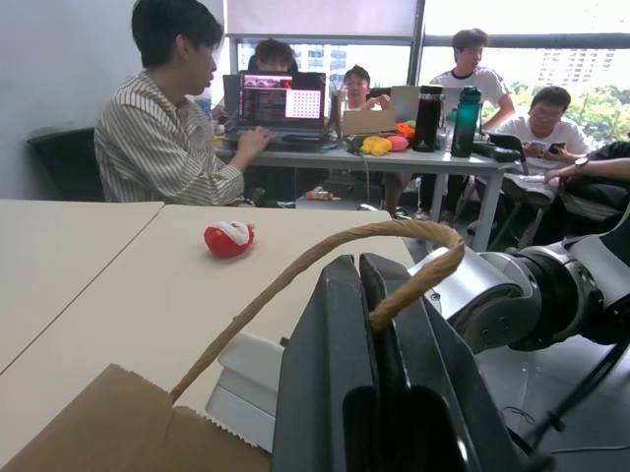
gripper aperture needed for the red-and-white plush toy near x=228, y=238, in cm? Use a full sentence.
The real width of the red-and-white plush toy near x=228, y=238 is roughly 6.5 cm.

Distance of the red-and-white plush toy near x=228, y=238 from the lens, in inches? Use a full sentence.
The camera sees the red-and-white plush toy near x=228, y=238 at a depth of 20.5 in.

